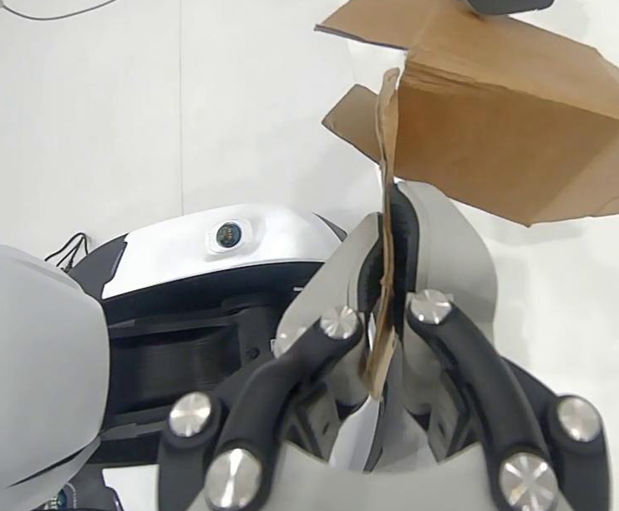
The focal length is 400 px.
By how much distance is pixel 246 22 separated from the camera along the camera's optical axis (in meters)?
1.37

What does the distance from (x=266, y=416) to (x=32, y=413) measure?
346 millimetres

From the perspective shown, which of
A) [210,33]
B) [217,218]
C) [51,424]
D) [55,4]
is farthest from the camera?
[55,4]

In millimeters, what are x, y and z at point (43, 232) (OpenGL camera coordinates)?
(-914, 84, -1515)

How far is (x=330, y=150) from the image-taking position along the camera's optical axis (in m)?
1.17

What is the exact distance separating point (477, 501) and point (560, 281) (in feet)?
1.03

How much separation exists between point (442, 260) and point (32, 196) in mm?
1813

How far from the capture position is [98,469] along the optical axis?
30.65 inches

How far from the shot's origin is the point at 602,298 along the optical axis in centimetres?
29.5

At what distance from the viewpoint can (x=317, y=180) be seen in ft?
3.84

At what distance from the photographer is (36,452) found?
0.35 metres

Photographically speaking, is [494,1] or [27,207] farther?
[27,207]

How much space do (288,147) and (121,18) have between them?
980 mm

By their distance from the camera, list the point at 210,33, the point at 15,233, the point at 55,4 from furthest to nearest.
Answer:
1. the point at 55,4
2. the point at 15,233
3. the point at 210,33

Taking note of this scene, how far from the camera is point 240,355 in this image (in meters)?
0.80

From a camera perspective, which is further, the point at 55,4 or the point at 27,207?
the point at 55,4

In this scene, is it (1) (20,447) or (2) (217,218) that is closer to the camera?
(1) (20,447)

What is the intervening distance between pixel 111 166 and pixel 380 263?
1545 mm

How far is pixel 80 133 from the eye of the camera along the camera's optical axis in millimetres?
1538

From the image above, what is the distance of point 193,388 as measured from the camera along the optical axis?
78.5cm

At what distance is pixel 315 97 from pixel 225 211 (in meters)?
0.61

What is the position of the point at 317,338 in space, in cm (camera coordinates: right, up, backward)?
(0.3, -1.7, -8.8)

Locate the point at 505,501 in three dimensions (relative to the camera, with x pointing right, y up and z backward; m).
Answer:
(0.028, -0.035, -0.055)
